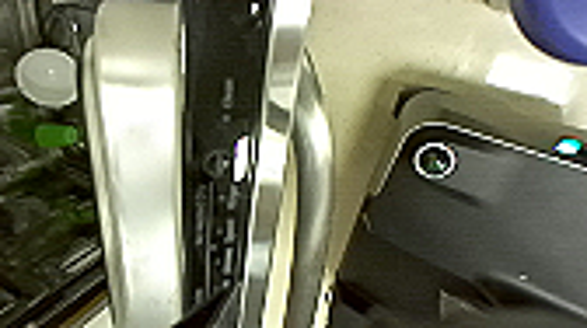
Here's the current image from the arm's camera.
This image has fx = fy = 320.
the spot at (469, 134) or the spot at (54, 308) nearer to camera
[A] the spot at (469, 134) [B] the spot at (54, 308)
Answer: A
Does the spot at (494, 280) appear closer to the camera than the spot at (358, 26) in this picture?
[A] No [B] Yes
Answer: B
How far does the spot at (82, 186) lie from the point of view of this shot?
[A] 178cm [B] 46cm [C] 23cm [D] 91cm
Answer: D
Find the distance between the spot at (511, 151) and the camera.
[A] 91cm [B] 197cm [C] 42cm [D] 19cm
Answer: C
How much is the distance from the spot at (494, 280) to the spot at (82, 186)?
[A] 37cm [B] 168cm [C] 101cm [D] 61cm
Answer: C
